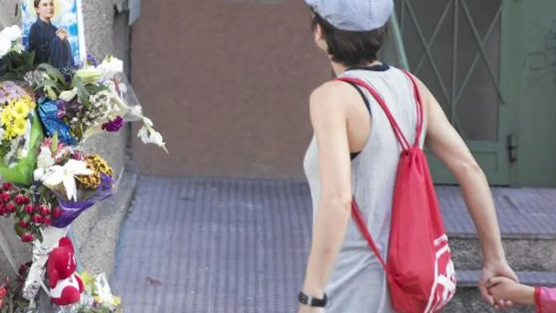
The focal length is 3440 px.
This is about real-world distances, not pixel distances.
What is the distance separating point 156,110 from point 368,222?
37.9ft

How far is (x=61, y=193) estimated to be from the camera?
11.4 m

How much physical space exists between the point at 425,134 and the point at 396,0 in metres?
11.1

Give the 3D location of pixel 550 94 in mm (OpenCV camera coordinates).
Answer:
(1659, -378, 20969)

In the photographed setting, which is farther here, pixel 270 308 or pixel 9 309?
pixel 270 308

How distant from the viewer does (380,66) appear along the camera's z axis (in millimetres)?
9529

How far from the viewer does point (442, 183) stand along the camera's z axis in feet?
68.9

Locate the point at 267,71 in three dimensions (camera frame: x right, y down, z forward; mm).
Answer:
(-63, -509, 20683)

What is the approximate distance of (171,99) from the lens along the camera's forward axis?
20.7 m

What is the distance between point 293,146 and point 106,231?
4.37m

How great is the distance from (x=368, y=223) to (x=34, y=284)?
276cm

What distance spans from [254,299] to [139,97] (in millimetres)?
4685

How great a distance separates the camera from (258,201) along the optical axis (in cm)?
1970

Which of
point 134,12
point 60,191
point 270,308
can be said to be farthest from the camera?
point 134,12

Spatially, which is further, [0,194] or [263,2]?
[263,2]

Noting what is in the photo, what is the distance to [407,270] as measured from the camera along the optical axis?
29.8 ft

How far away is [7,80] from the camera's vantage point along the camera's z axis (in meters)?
11.4

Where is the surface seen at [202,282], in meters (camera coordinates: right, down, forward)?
(-0.36, 0.61, 16.62)

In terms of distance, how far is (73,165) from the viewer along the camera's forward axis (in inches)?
443

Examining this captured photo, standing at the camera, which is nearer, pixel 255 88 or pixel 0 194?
pixel 0 194

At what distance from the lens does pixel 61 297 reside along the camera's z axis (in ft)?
38.2

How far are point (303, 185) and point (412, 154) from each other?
11.2m

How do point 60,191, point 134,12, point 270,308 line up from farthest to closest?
point 134,12, point 270,308, point 60,191
